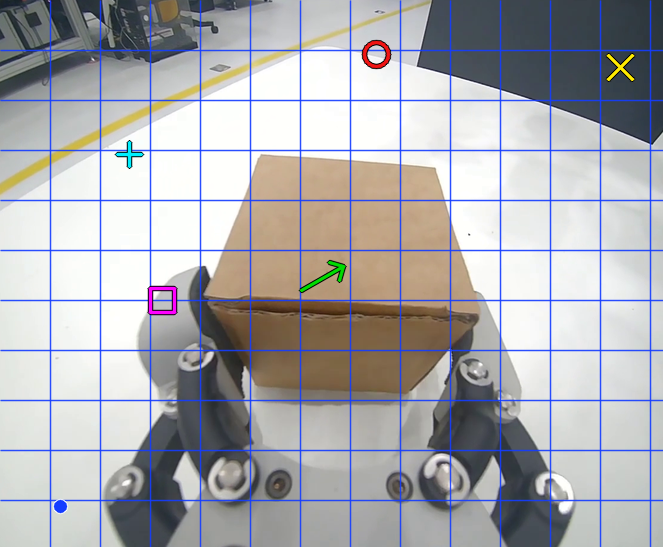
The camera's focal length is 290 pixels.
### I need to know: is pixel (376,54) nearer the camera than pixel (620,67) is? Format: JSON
{"result": false}

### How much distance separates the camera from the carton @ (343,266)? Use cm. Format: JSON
{"result_cm": 9.5}

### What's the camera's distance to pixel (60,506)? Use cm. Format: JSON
{"result_cm": 11.1}

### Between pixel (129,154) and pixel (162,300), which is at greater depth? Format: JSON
{"result": "pixel (129,154)"}

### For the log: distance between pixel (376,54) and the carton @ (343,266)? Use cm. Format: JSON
{"result_cm": 320.9}

